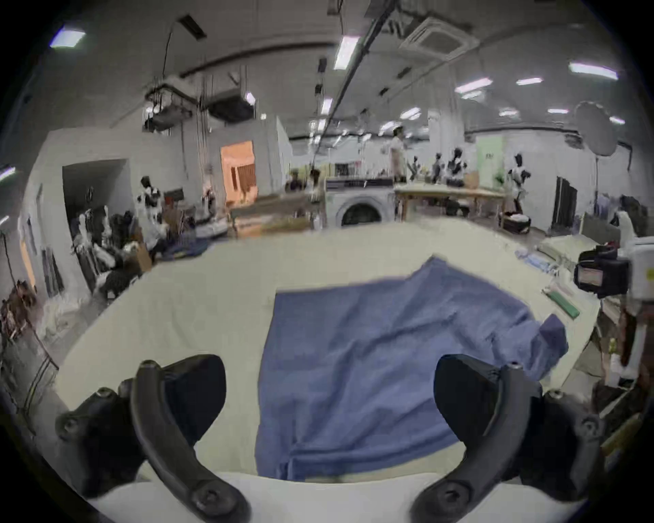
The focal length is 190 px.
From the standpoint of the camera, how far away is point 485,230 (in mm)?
927

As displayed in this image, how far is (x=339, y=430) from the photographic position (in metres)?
0.20

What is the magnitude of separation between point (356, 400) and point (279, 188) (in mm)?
6365

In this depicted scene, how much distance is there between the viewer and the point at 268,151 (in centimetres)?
528.5

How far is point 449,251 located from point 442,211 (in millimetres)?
4048

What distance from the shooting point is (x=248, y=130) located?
4.88 m

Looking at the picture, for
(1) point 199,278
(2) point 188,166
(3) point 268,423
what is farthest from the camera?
(2) point 188,166

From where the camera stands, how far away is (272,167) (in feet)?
18.11

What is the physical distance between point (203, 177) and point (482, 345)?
6526mm

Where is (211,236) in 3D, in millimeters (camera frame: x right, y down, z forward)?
(-2301, -503, 3381)

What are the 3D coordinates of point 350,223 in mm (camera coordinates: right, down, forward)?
(192, -322, 1570)

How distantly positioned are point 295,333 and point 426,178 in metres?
7.05

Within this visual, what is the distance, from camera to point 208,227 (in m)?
3.27

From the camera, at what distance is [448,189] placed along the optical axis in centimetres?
166.2

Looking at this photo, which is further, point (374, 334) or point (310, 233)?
point (310, 233)

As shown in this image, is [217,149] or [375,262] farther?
[217,149]

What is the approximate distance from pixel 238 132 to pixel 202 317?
260.31 inches

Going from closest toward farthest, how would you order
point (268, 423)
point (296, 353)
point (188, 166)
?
point (268, 423), point (296, 353), point (188, 166)

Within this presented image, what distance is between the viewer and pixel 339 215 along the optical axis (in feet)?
4.97

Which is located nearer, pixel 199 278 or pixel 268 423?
pixel 268 423

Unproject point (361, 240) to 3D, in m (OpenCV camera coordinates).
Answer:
(0.162, -0.103, 0.895)

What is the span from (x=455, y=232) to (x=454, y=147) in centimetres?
638.1

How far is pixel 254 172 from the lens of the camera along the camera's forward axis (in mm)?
5688
